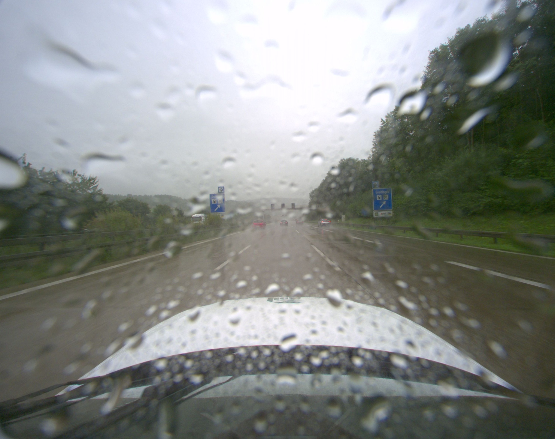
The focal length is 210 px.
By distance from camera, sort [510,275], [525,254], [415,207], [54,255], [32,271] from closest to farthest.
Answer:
[510,275], [32,271], [54,255], [525,254], [415,207]

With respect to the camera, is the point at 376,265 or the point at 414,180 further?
the point at 414,180

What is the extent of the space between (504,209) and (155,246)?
2296cm

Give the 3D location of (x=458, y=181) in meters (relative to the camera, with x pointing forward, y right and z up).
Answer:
(17.24, 14.70, 3.01)

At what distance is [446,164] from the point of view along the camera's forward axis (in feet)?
57.2

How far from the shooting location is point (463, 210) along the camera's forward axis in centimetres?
1717

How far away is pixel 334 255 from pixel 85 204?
40.3 meters

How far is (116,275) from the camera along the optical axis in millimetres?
8570

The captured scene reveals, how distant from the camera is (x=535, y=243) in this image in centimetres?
904

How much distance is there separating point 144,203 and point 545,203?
5578cm

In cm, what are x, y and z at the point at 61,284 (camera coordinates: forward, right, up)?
(538, -569, -169)

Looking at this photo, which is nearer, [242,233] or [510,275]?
[510,275]

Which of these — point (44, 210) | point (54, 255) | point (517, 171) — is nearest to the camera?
point (54, 255)

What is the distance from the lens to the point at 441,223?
18504 mm

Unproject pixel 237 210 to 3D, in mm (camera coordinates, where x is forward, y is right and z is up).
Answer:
(27832, -5868, 1059)

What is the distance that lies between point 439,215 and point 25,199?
4660 centimetres

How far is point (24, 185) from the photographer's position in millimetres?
24654

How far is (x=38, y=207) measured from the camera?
26225 mm

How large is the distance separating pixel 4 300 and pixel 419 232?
23.8 metres

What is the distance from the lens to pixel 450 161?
1819 cm

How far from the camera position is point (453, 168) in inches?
684

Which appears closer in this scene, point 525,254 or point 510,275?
point 510,275

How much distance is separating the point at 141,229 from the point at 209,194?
14.4 meters
